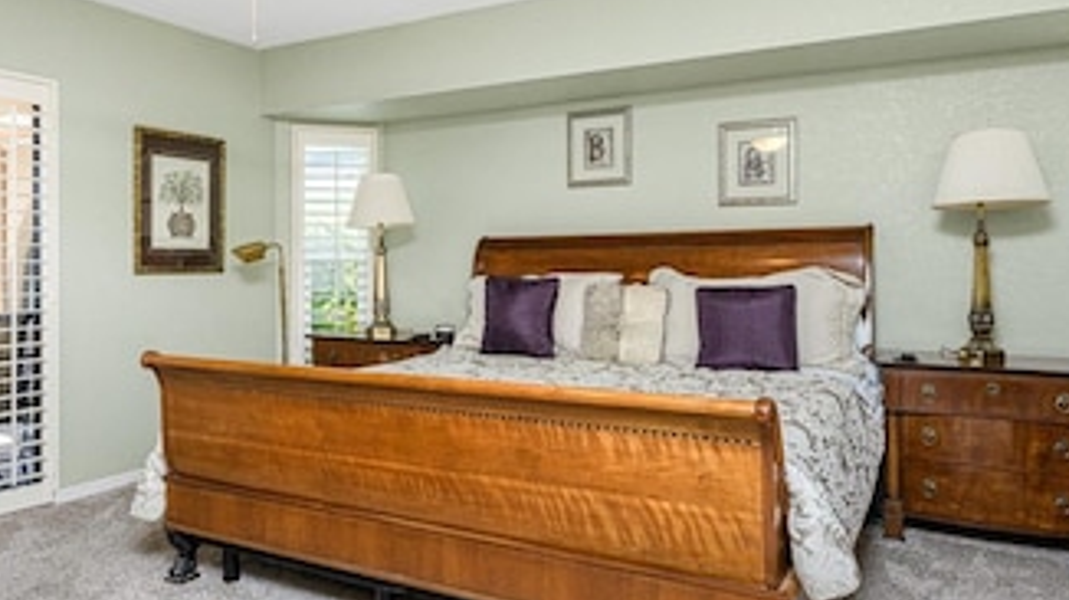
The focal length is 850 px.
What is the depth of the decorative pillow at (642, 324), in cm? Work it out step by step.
Opposite edges: (645, 283), (639, 365)
Physical span ≈ 39.9 cm
Span in the image = √((645 - 639)² + (365 - 283)²) = 82 px
Distance from the camera = focal length × physical span / span in the image = 850 × 39.9 / 82 = 413.6 cm
